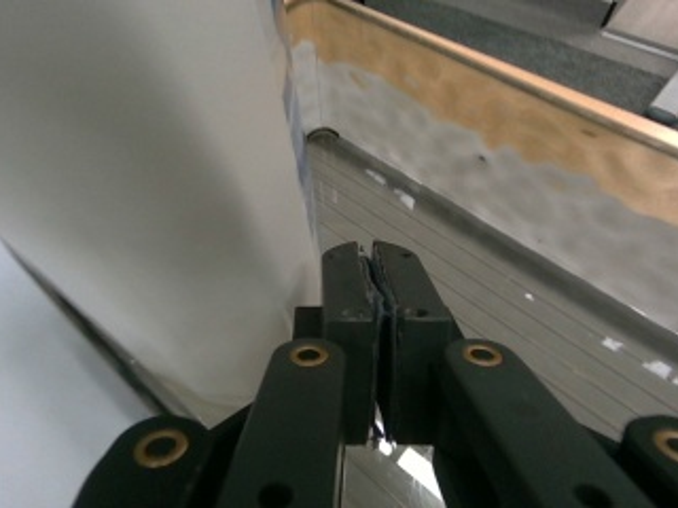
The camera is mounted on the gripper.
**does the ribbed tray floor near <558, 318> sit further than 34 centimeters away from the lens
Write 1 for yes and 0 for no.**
0

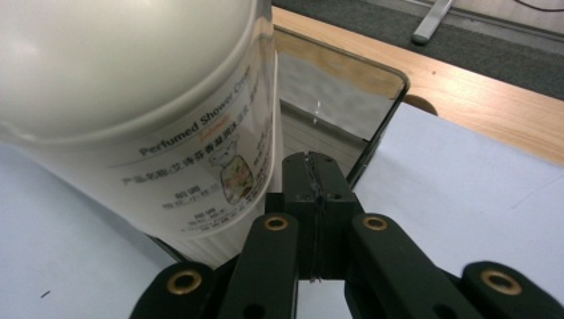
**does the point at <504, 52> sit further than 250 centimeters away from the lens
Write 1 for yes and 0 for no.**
0

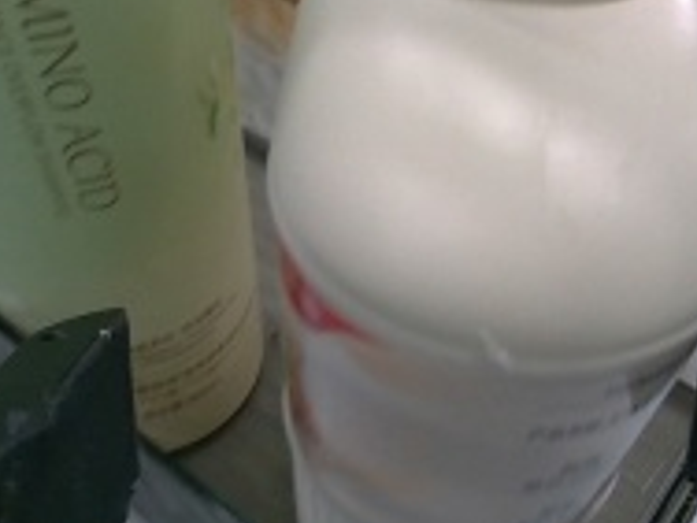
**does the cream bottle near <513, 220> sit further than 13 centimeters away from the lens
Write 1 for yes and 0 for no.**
0

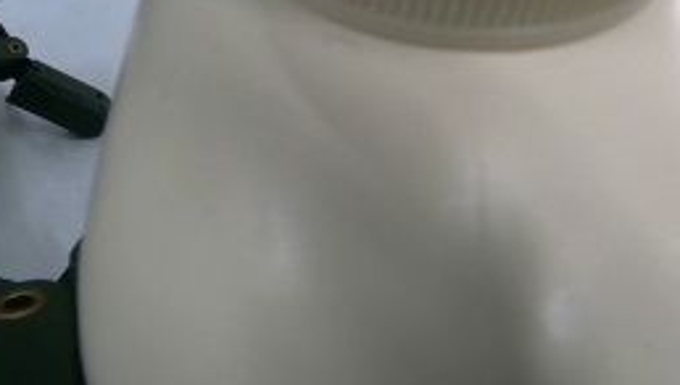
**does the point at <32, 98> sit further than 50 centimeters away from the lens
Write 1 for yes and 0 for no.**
0

